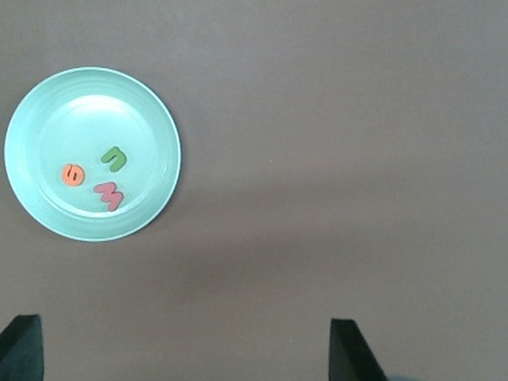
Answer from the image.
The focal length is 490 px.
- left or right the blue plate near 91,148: Left.
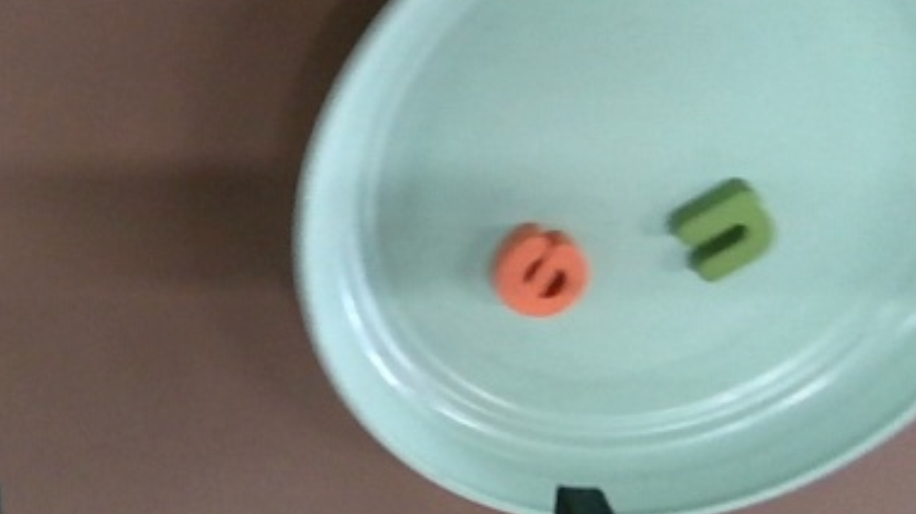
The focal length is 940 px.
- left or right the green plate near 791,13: Right.
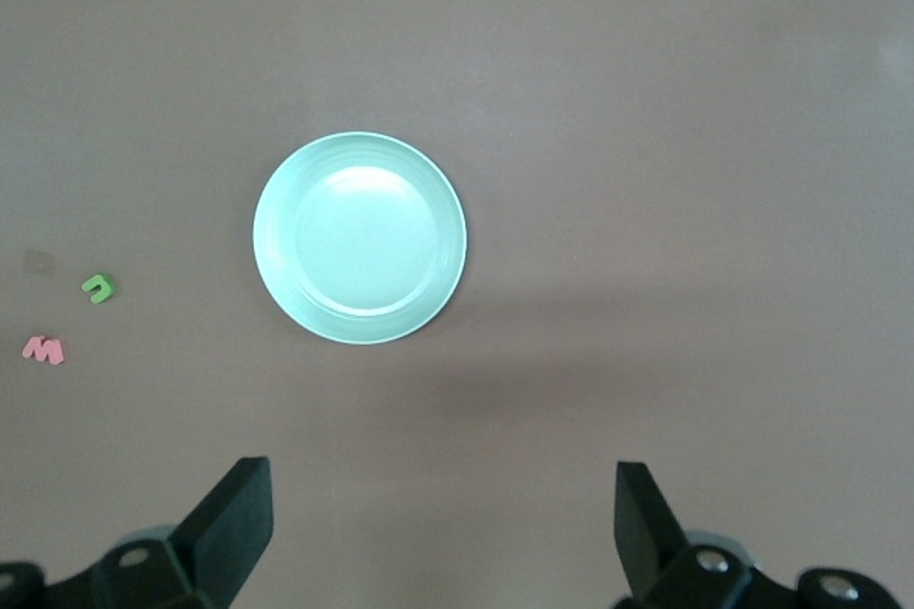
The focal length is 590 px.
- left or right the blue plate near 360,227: Left.
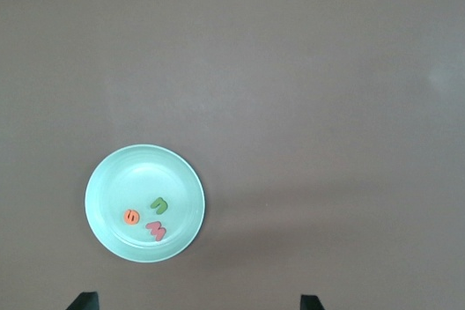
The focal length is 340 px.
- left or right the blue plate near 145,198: Left.
